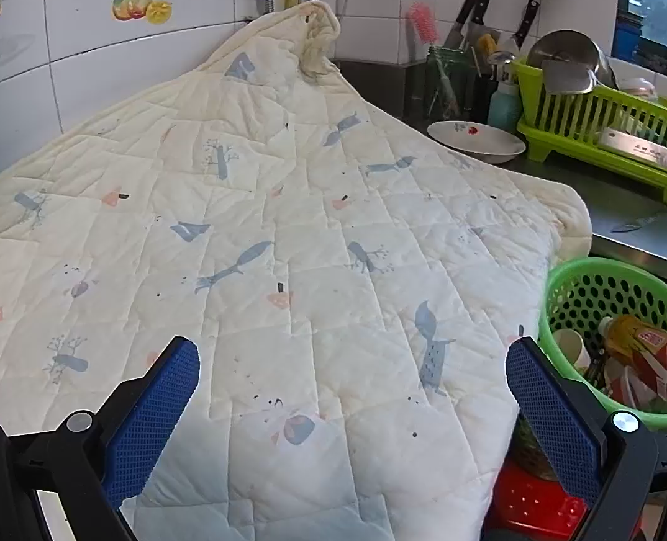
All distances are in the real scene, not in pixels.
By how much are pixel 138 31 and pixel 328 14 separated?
275mm

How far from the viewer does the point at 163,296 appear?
333 mm

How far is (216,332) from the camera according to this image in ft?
0.999

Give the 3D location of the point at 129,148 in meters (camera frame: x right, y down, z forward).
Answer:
(-0.263, -0.148, 0.421)

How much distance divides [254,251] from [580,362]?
43.9 cm

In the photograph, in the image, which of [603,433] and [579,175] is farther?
[579,175]

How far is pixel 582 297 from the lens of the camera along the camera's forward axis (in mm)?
458

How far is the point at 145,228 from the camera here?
400 mm

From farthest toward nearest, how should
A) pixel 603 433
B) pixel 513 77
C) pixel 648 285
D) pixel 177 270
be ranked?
pixel 513 77
pixel 648 285
pixel 177 270
pixel 603 433

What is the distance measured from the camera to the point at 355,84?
793 mm

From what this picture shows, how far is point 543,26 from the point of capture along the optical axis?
2.228ft

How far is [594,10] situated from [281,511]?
3.470 ft

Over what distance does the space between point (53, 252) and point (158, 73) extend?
0.287 meters

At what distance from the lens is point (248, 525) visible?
18.4 cm

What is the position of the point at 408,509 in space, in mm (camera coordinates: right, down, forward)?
(42, 144, 193)

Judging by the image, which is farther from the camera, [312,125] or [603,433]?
[312,125]

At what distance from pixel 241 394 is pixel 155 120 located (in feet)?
1.252

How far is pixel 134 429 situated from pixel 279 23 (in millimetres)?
566

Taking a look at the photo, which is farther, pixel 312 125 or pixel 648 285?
pixel 312 125

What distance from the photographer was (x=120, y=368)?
26.7 cm

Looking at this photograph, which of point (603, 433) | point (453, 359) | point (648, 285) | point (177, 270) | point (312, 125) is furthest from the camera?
point (312, 125)

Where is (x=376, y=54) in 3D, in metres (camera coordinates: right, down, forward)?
(0.092, -0.480, 0.753)

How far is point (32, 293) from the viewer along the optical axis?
0.312m
